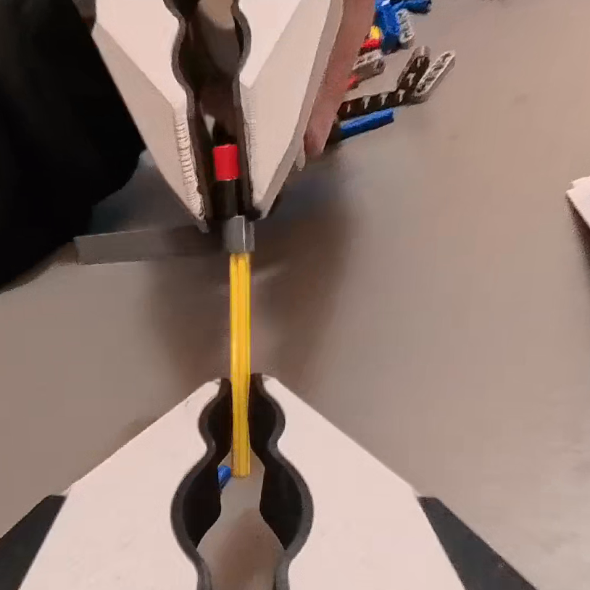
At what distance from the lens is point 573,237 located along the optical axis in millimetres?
220

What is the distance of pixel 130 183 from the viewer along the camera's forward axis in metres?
0.35

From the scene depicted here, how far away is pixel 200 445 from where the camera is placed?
101 mm

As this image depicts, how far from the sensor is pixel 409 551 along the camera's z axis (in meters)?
0.08

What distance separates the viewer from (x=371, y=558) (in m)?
0.08

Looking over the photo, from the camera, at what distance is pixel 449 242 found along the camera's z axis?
236 millimetres

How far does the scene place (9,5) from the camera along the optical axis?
287 mm

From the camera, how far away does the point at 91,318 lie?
276mm
